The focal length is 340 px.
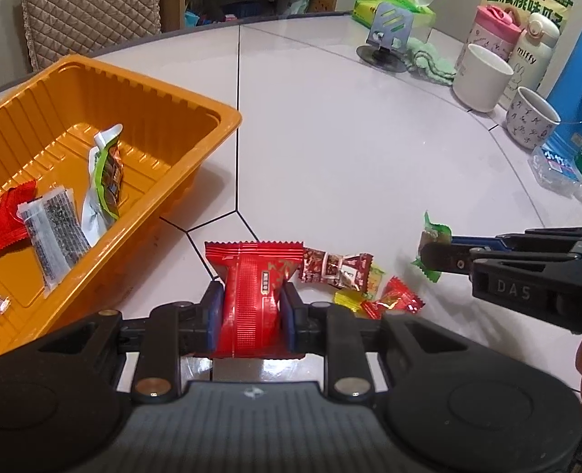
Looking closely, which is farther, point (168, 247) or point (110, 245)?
point (168, 247)

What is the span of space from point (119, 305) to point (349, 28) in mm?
606

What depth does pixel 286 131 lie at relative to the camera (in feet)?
1.115

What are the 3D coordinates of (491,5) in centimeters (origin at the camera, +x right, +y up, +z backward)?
(38.3, 40.1, -43.2)

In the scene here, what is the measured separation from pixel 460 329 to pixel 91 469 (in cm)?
27.3

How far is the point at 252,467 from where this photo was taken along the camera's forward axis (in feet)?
0.144

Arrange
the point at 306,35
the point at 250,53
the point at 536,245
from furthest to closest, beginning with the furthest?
the point at 306,35 > the point at 250,53 > the point at 536,245

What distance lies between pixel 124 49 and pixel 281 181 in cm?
33.1

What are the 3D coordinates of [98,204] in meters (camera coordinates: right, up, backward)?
(-0.141, 0.022, -0.221)

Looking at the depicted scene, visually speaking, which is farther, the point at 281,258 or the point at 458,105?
the point at 458,105

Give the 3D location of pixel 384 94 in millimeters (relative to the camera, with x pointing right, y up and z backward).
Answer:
(131, 189, -423)

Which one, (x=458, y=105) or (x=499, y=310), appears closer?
(x=499, y=310)

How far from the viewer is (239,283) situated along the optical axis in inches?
5.92

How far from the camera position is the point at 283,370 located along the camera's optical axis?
210mm

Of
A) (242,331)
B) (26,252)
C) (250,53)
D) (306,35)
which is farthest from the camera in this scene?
(306,35)

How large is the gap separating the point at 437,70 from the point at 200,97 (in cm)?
41.9

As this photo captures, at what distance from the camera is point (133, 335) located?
8.8 cm

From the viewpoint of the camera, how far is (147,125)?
10.49 inches

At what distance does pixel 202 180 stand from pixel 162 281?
0.100 metres

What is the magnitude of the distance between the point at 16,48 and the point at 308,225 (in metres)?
1.293

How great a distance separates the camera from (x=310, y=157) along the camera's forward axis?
12.77 inches

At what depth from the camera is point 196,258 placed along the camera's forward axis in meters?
0.243

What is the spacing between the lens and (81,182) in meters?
0.255
